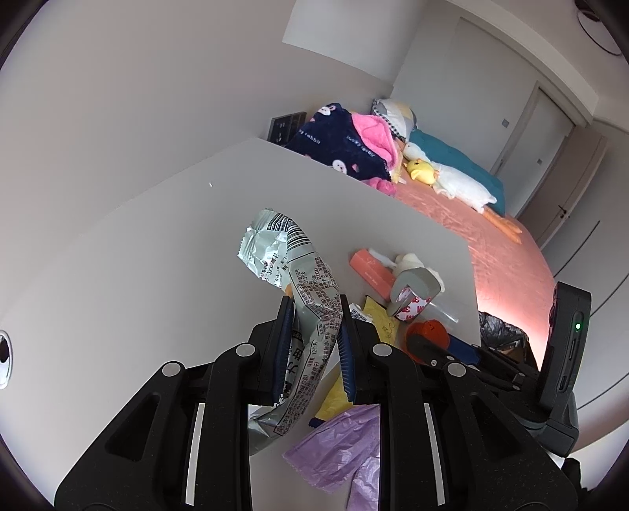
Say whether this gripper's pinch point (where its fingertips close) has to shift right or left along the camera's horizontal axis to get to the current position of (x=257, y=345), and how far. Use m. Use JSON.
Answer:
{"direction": "left", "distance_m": 0.021}

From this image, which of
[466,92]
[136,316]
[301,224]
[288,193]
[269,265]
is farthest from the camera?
[466,92]

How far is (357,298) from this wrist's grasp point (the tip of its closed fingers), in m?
0.129

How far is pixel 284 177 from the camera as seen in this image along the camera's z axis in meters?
0.377

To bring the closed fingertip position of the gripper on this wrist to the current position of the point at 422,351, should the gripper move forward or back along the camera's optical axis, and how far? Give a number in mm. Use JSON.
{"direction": "forward", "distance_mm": 43}

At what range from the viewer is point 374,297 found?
256 mm

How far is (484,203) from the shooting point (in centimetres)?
137.7

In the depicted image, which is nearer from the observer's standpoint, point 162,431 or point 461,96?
point 162,431

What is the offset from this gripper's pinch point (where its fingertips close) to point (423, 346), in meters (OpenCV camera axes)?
(0.089, 0.044, 0.045)

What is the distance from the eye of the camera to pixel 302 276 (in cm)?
10.9

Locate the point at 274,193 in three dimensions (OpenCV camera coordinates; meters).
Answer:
(-0.058, -0.081, 0.338)

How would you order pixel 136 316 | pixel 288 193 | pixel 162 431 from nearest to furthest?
pixel 162 431 < pixel 136 316 < pixel 288 193

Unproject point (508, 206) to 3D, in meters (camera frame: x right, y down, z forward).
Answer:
(3.354, -0.760, 3.181)

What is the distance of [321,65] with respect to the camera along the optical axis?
0.515 metres

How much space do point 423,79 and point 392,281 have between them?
2.868 m

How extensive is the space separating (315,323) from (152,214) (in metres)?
0.252

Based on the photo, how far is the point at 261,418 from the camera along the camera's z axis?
0.316 ft

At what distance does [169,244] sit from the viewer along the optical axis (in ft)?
0.736

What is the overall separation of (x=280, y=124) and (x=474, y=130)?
2793 millimetres

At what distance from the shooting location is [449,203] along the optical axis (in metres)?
1.317

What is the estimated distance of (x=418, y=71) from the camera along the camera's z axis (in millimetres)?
1982

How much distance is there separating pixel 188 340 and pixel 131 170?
8.67 inches

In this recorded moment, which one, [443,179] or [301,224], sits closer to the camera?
[301,224]

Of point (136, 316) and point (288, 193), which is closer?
point (136, 316)

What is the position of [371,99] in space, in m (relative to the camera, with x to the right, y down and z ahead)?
(0.387, -1.050, 1.416)

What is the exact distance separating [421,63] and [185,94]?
2.855 m

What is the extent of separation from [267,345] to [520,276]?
1.514 m
